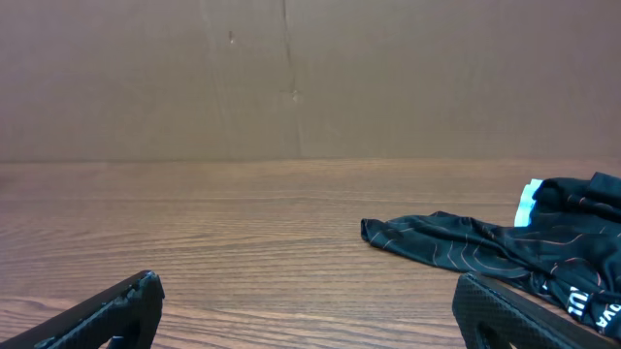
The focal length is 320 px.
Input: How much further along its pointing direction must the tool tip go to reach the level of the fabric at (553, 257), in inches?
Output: 7.1
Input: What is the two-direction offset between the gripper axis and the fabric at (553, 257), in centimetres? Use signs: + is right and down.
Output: 24.6, 13.6
